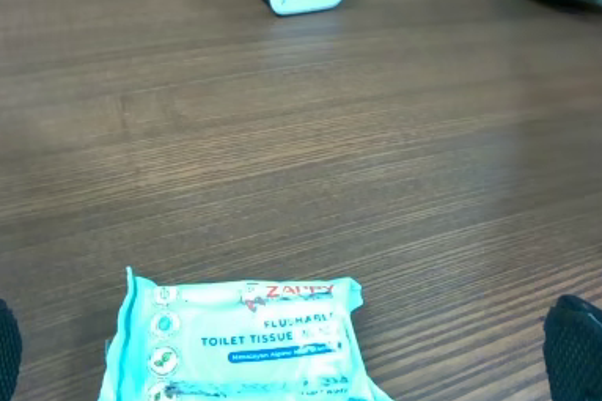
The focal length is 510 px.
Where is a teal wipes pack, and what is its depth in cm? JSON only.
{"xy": [236, 351], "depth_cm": 22.0}
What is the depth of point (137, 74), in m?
0.402
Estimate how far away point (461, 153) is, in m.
0.385
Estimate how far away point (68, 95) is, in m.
0.373
